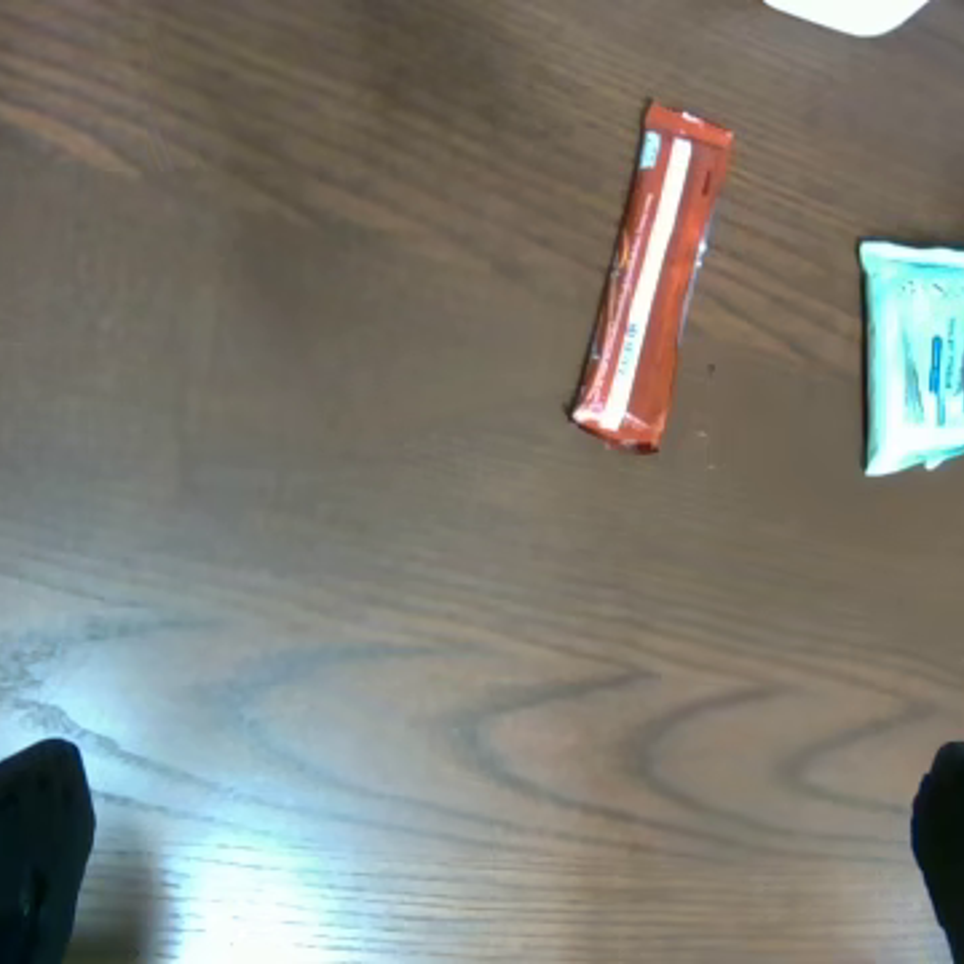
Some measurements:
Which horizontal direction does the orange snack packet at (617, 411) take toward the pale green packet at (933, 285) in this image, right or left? right
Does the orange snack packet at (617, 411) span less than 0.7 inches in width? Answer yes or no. no
